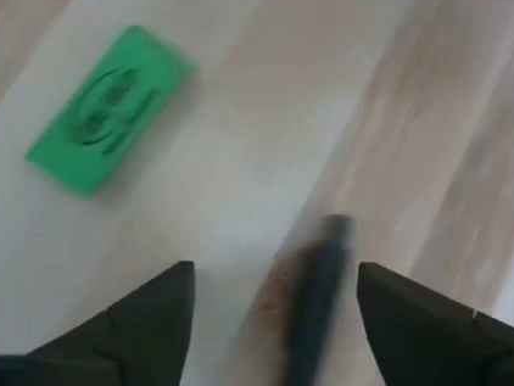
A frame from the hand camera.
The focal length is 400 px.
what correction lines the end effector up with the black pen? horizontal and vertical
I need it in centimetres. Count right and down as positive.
1.2, 1.8
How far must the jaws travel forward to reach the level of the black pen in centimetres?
0.7
